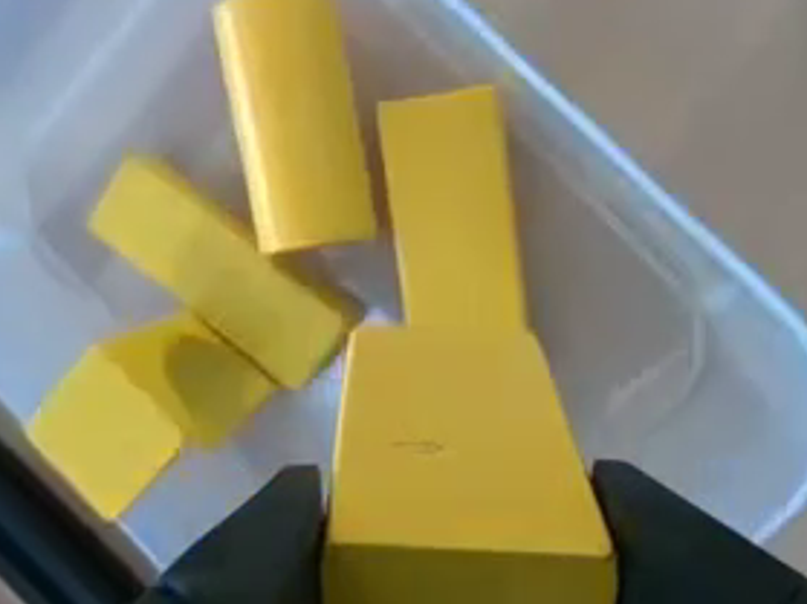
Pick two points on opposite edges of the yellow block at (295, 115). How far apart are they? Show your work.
Actual span ≈ 2.9 cm
Edges: (235, 127), (355, 105)
Span in pixels = √((355 - 235)² + (127 - 105)²) = 122 px
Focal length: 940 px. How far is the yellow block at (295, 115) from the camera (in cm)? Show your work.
Depth = focal length × actual span / span in pixels = 940 × 2.9 / 122 = 22.3 cm
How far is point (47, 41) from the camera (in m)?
0.263
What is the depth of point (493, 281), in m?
0.225
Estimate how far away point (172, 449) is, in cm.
20.2
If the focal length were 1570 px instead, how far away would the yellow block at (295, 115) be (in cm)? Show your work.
Depth = focal length × actual span / span in pixels = 1570 × 2.9 / 122 = 37.3 cm
